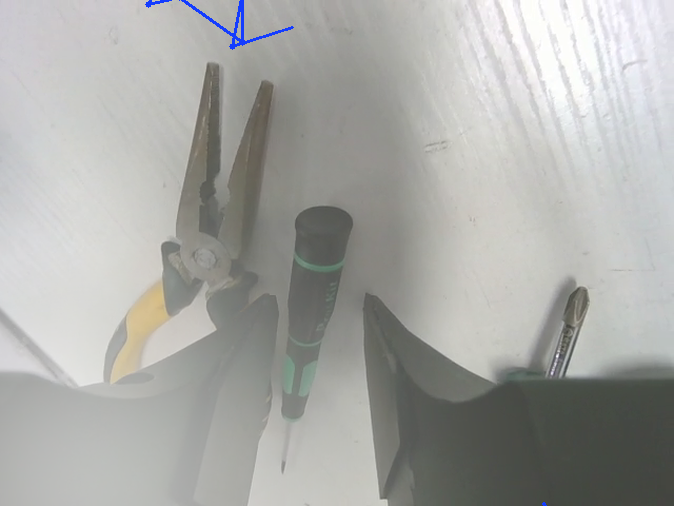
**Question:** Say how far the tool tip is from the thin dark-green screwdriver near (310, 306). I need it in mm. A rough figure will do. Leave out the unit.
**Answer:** 16

